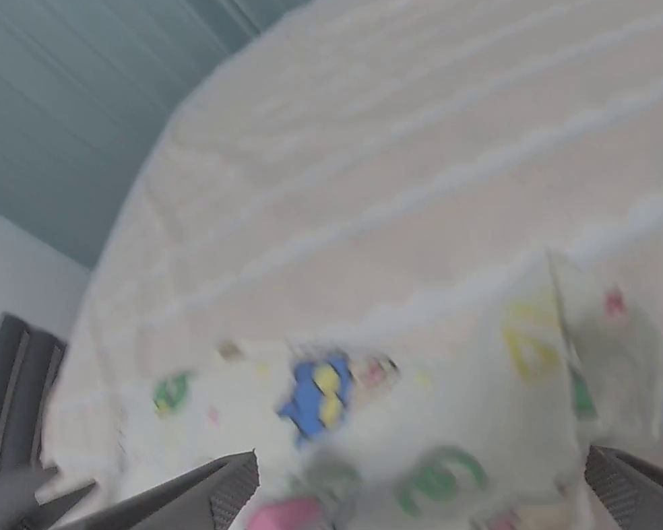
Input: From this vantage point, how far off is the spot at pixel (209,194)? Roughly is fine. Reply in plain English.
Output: The spot at pixel (209,194) appears at a camera distance of 0.44 metres.
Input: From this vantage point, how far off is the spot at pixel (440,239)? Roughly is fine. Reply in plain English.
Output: The spot at pixel (440,239) appears at a camera distance of 0.18 metres.
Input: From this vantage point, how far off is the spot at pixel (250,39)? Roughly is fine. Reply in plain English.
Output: The spot at pixel (250,39) appears at a camera distance of 1.16 metres.
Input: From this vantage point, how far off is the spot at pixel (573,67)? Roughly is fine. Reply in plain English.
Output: The spot at pixel (573,67) appears at a camera distance of 0.18 metres.
